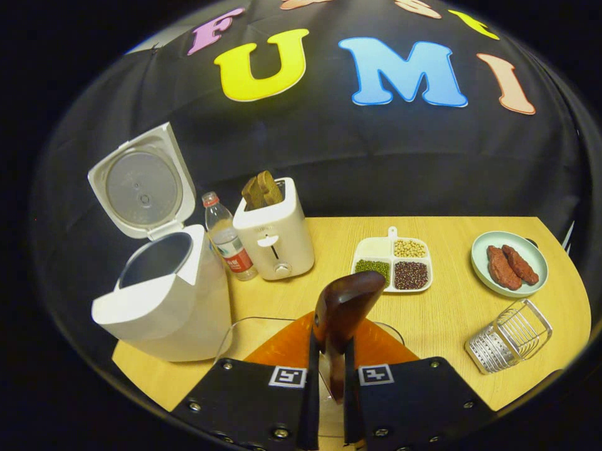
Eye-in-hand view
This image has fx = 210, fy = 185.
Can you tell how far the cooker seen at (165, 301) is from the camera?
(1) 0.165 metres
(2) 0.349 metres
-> (1)
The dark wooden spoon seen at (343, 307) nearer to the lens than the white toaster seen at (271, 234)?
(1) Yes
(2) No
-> (1)
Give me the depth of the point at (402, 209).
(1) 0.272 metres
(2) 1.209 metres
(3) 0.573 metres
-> (3)
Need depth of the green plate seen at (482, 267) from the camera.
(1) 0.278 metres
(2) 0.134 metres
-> (1)
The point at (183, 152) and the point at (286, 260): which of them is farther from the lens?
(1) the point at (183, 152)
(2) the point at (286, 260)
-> (1)
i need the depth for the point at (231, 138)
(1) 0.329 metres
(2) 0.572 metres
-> (2)
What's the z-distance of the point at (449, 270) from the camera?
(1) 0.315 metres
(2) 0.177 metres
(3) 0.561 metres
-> (1)
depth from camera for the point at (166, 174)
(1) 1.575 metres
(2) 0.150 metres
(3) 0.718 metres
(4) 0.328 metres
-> (4)
